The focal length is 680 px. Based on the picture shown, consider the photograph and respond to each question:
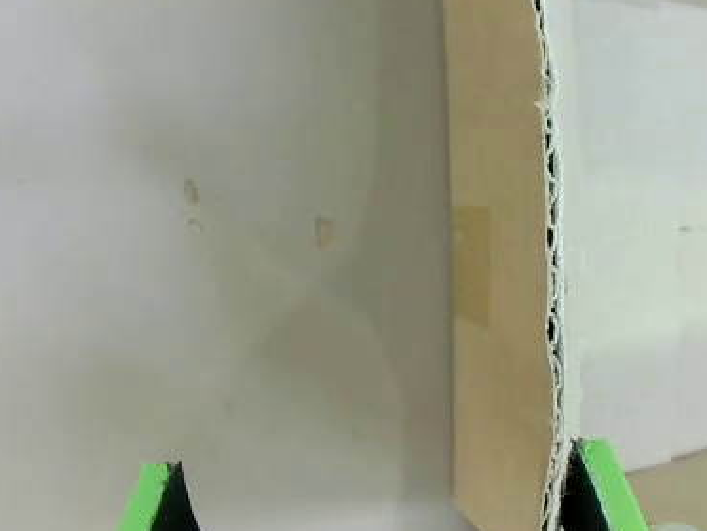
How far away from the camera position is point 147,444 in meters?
0.280

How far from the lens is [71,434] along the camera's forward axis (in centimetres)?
27.2

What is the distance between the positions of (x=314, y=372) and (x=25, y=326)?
0.413 feet

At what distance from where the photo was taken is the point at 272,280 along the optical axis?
0.947 feet

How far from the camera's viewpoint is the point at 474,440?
286mm

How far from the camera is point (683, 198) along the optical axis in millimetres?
332

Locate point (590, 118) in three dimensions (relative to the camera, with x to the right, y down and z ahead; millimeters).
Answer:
(115, -71, 315)

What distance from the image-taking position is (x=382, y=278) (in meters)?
0.300

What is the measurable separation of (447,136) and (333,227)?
0.067 m

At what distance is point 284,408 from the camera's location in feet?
0.962

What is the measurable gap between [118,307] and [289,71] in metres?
0.123

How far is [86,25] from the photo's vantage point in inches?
10.35

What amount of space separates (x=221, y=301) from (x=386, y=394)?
0.085 meters

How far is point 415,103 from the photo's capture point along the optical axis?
0.299 m

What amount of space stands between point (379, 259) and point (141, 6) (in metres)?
0.150

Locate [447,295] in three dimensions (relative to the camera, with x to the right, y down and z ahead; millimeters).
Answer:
(43, 14, 308)

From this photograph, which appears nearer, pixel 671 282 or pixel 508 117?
pixel 508 117

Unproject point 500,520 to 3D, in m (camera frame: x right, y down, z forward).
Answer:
(0.060, 0.102, 0.260)

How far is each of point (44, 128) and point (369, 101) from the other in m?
0.139

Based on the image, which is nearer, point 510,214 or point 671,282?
point 510,214
